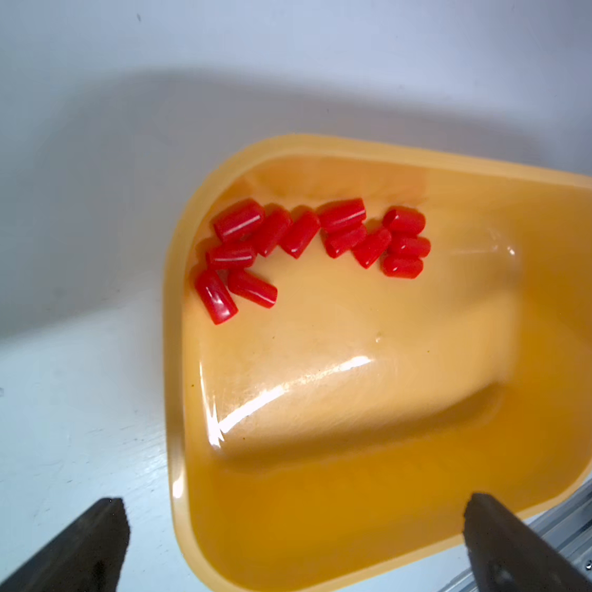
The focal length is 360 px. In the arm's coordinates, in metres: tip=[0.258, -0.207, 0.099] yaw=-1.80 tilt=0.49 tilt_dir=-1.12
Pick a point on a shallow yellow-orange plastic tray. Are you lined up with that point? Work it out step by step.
Shallow yellow-orange plastic tray: at (385, 397)
Going straight down, the gripper lands at: (227, 387)
Offset right in the picture ≈ 0.097 m
Offset up in the picture ≈ -0.019 m
Picture right, in the arm's axes = (cos(yaw), sin(yaw)) = (cos(-1.80), sin(-1.80)) = (-0.227, -0.974)
Picture up, in the arm's axes = (-sin(yaw), cos(yaw)) = (0.974, -0.227)
Move = offset right × picture right + offset up × picture up = 0.097 × (-0.227, -0.974) + (-0.019) × (0.974, -0.227) = (-0.041, -0.090) m
Target = tip + move = (0.258, -0.207) + (-0.041, -0.090) = (0.217, -0.297) m
Length of the move = √((-0.041)² + (-0.090)²) = 0.099 m
Lined up (within 0.02 m)? 0.099 ≥ 0.02, so no
